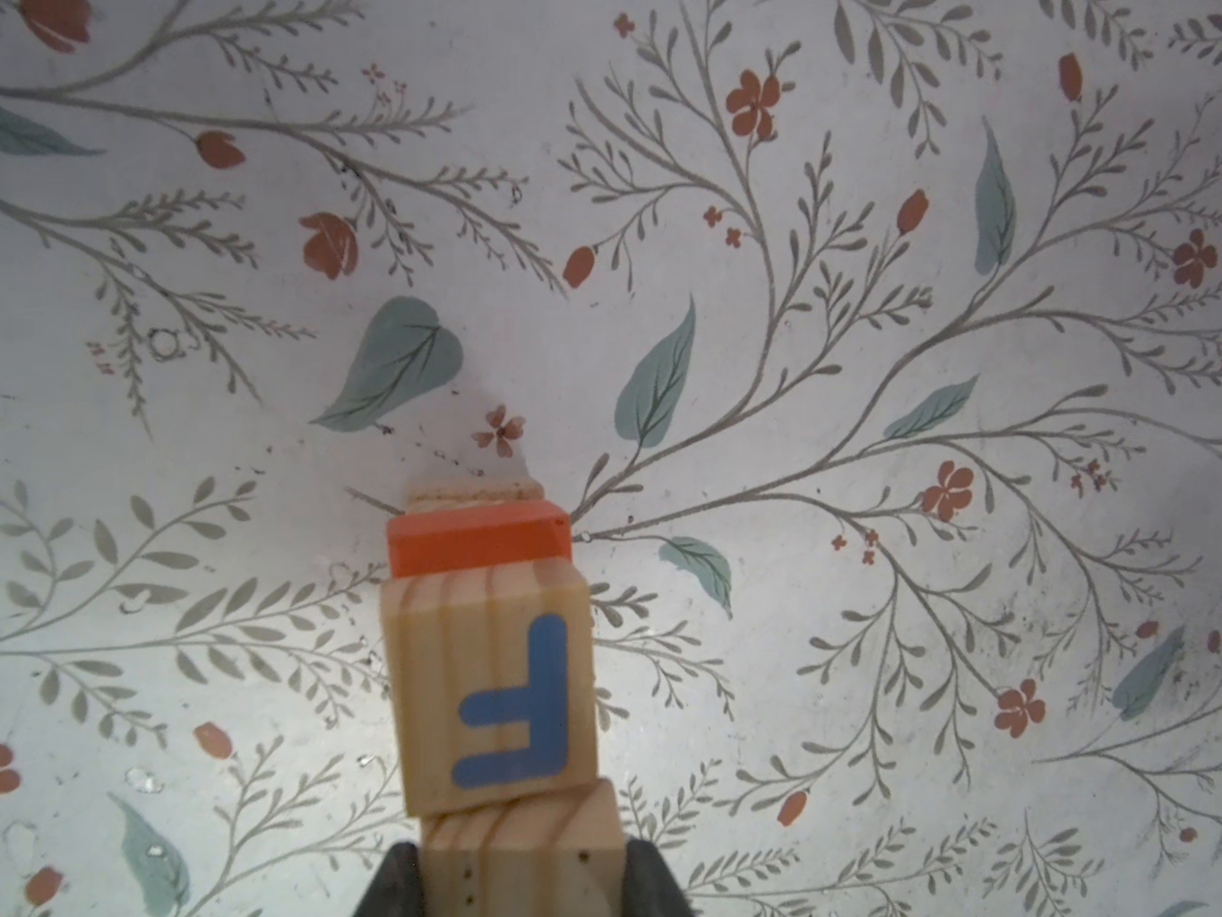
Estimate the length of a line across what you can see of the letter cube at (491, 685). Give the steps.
Actual size ≈ 2.8 cm
Edge pixels: (391, 699), (592, 672)
Apparent size = √((592 - 391)² + (699 - 672)²) = 203 px
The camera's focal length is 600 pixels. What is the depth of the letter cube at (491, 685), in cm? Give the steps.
Distance from the camera = focal length · actual size / apparent size = 600 · 2.8 / 203 = 8.3 cm
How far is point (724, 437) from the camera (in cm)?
14.9
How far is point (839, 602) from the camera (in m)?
0.17
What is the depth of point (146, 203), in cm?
11.5
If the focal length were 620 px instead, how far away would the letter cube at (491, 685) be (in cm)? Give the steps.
Distance from the camera = focal length · actual size / apparent size = 620 · 2.8 / 203 = 8.6 cm
